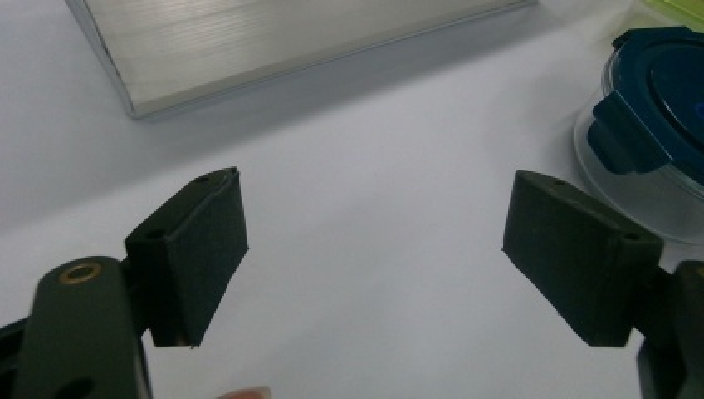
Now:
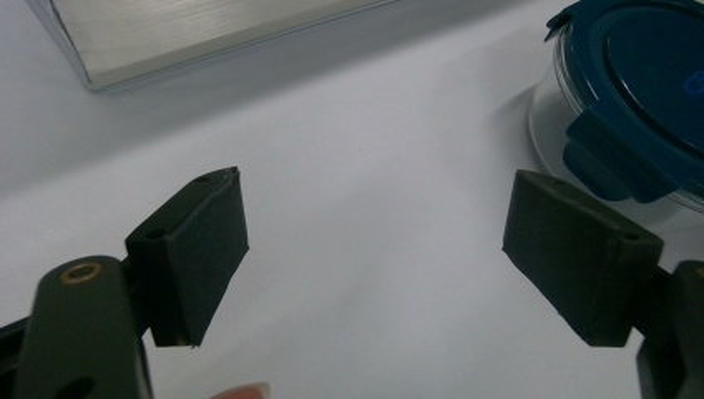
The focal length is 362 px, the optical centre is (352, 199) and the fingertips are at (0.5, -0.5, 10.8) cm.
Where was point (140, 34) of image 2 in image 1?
[179, 68]
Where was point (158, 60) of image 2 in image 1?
[194, 91]
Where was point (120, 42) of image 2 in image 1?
[161, 75]
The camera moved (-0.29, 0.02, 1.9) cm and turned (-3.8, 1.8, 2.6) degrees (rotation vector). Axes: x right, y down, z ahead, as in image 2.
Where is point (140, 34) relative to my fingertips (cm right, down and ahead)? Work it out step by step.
Same point in image 1: (179, 68)
Lens distortion: small
Without the rotation = (179, 68) rotated by (3.8, -1.8, -2.6) degrees = (153, 46)
Parallax in x = 153 - 140 = 13 px
Pixels from centre = 153 - 352 = -199 px
Depth = (focal length · move right - pixels from centre · move ahead) / parallax = (362 · (-0.29) - (-199) · 1.9) / 13 = (-104.98 - (-378.1)) / 13 = 273.12 / 13 = 21.0 cm
Right of the camera ≈ -12.4 cm
Down from the camera ≈ -9.7 cm
Offset = (right, down, depth) - fingertips = (-12.4, -9.7, 21.0) - (0.5, -0.5, 10.8) = (-12.9, -9.2, 10.2) cm
Between the fingers? no
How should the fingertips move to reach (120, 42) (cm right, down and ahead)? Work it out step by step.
Same point in image 1: (161, 75)
Lens distortion: small
Without the rotation = (161, 75) rotated by (3.8, -1.8, -2.6) degrees = (135, 55)
Parallax in x = 135 - 120 = 15 px
Pixels from centre = 135 - 352 = -217 px
Depth = (focal length · move right - pixels from centre · move ahead) / parallax = (362 · (-0.29) - (-217) · 1.9) / 15 = (-104.98 - (-412.3)) / 15 = 307.32 / 15 = 20.5 cm
Right of the camera ≈ -13.3 cm
Down from the camera ≈ -9.0 cm
Offset = (right, down, depth) - fingertips = (-13.3, -9.0, 20.5) - (0.5, -0.5, 10.8) = (-13.8, -8.5, 9.7) cm
Between the fingers? no
